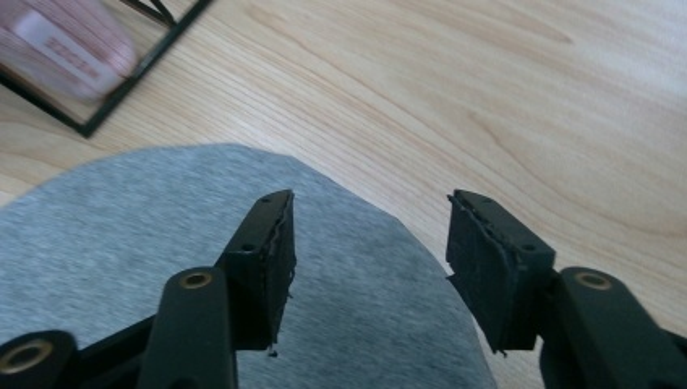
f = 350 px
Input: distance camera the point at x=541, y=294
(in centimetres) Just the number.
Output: 7
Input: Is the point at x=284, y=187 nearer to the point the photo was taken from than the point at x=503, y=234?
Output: No.
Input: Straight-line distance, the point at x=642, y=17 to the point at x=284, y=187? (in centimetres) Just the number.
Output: 18
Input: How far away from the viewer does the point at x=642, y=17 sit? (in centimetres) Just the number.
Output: 17
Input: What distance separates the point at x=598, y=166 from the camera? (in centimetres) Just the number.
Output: 15
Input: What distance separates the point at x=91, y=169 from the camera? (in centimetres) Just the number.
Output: 15
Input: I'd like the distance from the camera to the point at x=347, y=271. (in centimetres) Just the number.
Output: 13
